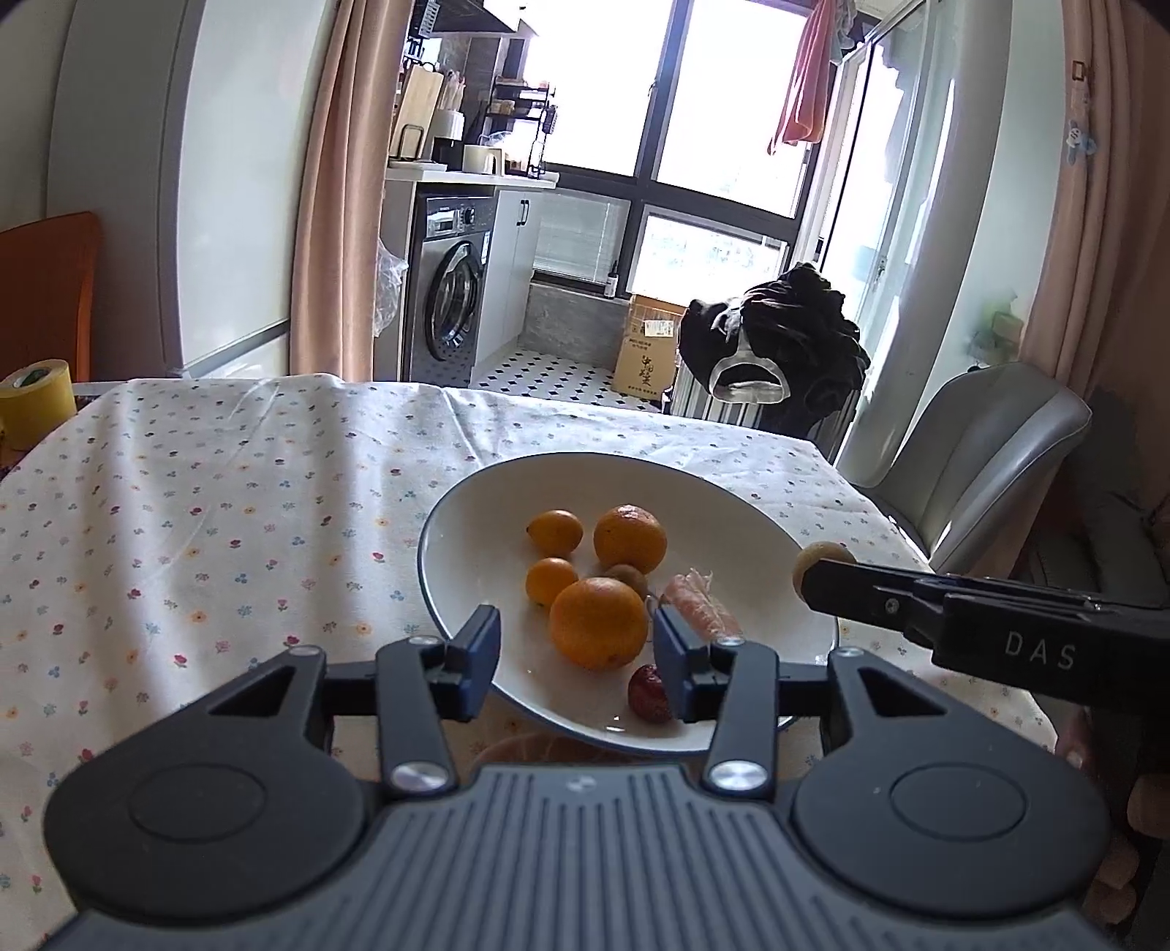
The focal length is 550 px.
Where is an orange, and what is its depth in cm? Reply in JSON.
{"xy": [599, 615], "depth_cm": 22.5}
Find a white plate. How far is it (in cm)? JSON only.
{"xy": [477, 553], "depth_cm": 27.2}
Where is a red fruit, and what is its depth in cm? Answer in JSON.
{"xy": [648, 695], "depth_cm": 21.2}
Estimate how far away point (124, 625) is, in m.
0.181
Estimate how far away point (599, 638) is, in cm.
22.5
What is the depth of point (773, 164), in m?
2.201
